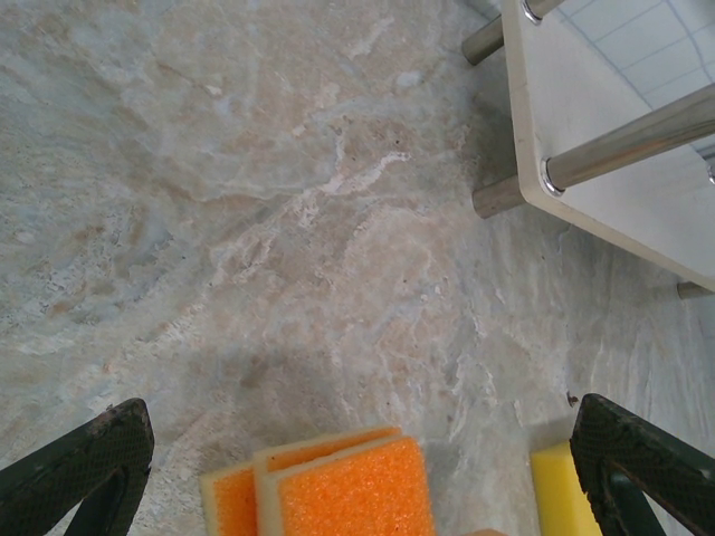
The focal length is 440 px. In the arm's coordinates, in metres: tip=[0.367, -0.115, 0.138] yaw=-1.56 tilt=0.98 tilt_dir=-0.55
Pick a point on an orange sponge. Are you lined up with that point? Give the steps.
Orange sponge: pixel (361, 490)
Going straight down, the gripper lands at: (178, 412)
Gap right in the picture ~ 0.055 m
Gap up in the picture ~ -0.029 m
Picture right, in the arm's axes = (cos(yaw), sin(yaw)) = (cos(-1.56), sin(-1.56)) = (0.011, -1.000)
Picture up, in the arm's axes = (-sin(yaw), cos(yaw)) = (1.000, 0.011)
Move = gap right * picture right + gap up * picture up = 0.055 * (0.011, -1.000) + (-0.029) * (1.000, 0.011) = (-0.028, -0.055) m
Goal = tip + move = (0.367, -0.115) + (-0.028, -0.055) = (0.339, -0.170) m
Length of the move = sqrt((-0.028)**2 + (-0.055)**2) = 0.062 m
Lined up (within 0.02 m)? 0.062 >= 0.02, so no
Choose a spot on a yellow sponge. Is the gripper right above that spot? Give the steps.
Yellow sponge: pixel (564, 508)
Going straight down, the gripper lands at: (178, 412)
Gap right in the picture ~ 0.274 m
Gap up in the picture ~ -0.071 m
Picture right, in the arm's axes = (cos(yaw), sin(yaw)) = (cos(-1.56), sin(-1.56)) = (0.011, -1.000)
Picture up, in the arm's axes = (-sin(yaw), cos(yaw)) = (1.000, 0.011)
Move = gap right * picture right + gap up * picture up = 0.274 * (0.011, -1.000) + (-0.071) * (1.000, 0.011) = (-0.068, -0.275) m
Goal = tip + move = (0.367, -0.115) + (-0.068, -0.275) = (0.299, -0.390) m
Length of the move = sqrt((-0.068)**2 + (-0.275)**2) = 0.283 m
Lined up (within 0.02 m)? 0.283 >= 0.02, so no
